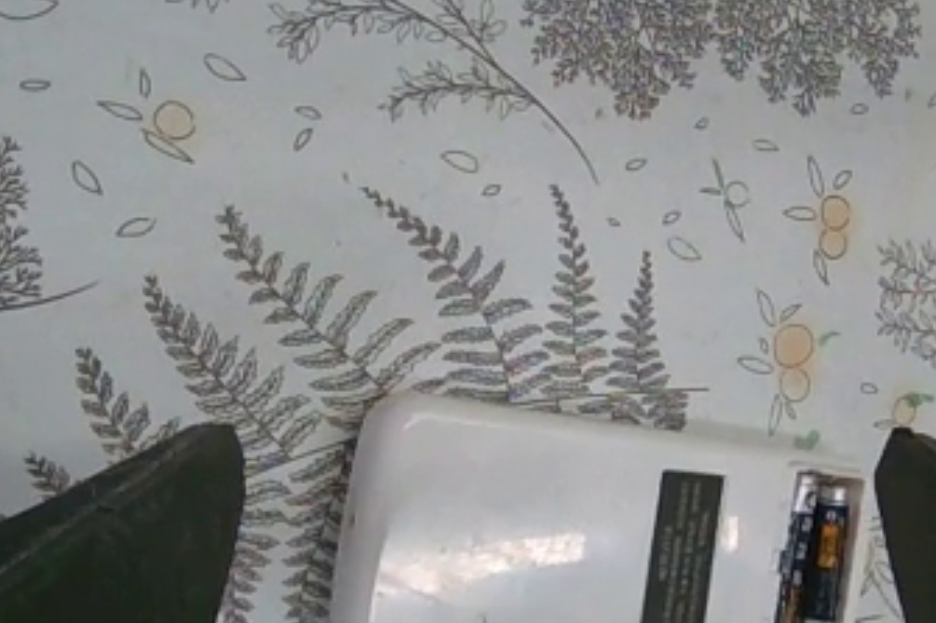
Would the gripper have to move left or right to meet the dark label?
Right.
